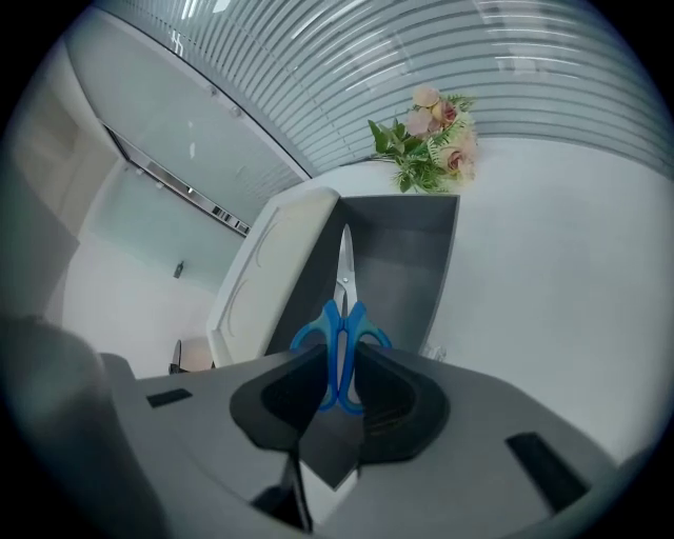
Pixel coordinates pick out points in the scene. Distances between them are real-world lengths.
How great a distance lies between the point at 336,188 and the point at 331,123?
16.4 cm

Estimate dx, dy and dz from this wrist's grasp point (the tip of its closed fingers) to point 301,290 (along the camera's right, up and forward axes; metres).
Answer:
(-0.028, 0.030, 0.051)

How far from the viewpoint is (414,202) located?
0.13 m

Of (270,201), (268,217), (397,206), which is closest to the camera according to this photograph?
(397,206)

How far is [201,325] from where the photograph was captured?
176.7 cm

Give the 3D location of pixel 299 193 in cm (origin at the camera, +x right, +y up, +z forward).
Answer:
(-11.1, 22.1, 44.5)

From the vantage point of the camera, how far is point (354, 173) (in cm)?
31.0

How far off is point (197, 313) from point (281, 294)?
2.49 metres

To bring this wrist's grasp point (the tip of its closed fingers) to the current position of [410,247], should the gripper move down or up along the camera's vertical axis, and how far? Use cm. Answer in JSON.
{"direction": "up", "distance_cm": 7.4}

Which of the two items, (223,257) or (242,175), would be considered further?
(223,257)

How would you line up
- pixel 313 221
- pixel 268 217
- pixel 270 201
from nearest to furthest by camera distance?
1. pixel 313 221
2. pixel 268 217
3. pixel 270 201

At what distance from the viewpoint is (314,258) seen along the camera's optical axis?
0.533 feet

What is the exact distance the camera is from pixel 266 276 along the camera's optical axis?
18.2 centimetres

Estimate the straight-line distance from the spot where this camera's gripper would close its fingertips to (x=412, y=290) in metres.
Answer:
0.10

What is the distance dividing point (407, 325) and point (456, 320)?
0.153ft

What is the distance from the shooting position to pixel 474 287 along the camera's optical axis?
0.398 feet

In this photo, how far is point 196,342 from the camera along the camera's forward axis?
5.685 feet

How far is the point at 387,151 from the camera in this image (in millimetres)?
236

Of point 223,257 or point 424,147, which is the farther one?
point 223,257

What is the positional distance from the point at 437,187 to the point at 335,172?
0.28 m

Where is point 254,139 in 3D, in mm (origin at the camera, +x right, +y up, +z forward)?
(-248, 384, 371)

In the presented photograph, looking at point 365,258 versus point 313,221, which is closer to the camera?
point 313,221

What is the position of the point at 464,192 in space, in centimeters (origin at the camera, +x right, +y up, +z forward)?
(16.4, 9.6, 15.9)

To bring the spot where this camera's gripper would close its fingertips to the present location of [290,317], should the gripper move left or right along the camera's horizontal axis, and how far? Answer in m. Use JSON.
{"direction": "left", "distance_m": 0.039}

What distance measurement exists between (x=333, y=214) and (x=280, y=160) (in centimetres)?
42.4

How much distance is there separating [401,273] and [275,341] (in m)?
0.15

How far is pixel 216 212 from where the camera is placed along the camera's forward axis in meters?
1.69
